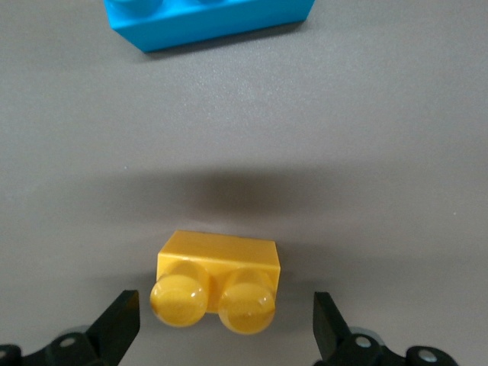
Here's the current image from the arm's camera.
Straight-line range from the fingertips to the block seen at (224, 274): 2.3 cm.
